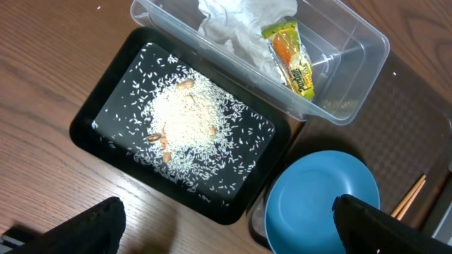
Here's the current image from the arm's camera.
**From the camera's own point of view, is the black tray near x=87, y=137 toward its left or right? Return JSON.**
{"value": "left"}

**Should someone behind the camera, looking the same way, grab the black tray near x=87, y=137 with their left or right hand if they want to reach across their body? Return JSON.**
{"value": "right"}

